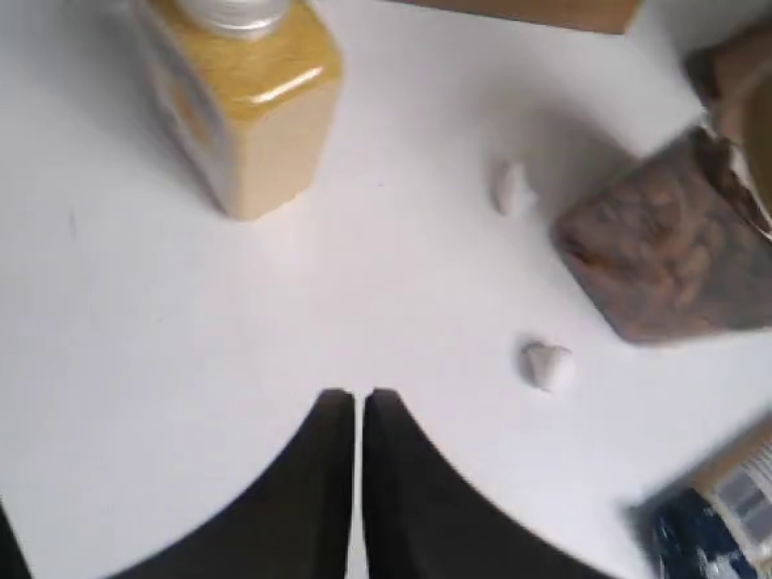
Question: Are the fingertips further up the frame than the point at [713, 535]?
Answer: Yes.

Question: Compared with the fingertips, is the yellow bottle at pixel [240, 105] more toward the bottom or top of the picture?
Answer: The yellow bottle at pixel [240, 105] is closer to the top edge than the fingertips.

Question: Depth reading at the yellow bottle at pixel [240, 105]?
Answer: Roughly 0.244 m.

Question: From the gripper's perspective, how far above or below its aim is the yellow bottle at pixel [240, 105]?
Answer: Moving 0.053 m up aligns it.

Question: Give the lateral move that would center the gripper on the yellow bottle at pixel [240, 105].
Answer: About 0.041 m left.

